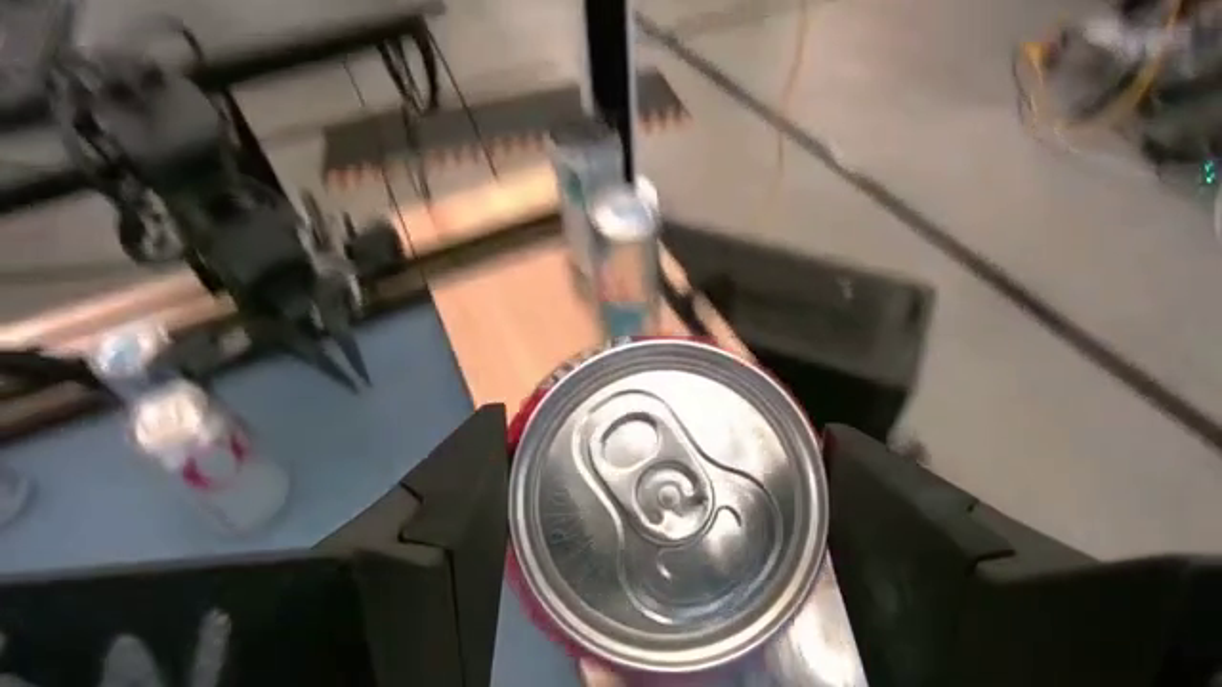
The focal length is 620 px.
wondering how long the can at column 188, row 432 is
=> Around 13.2 centimetres
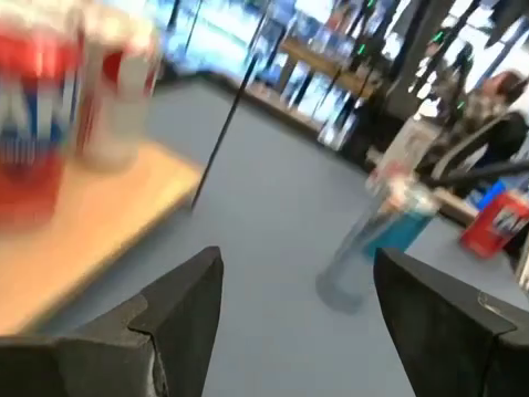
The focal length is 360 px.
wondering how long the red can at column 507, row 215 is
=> Around 12.9 centimetres
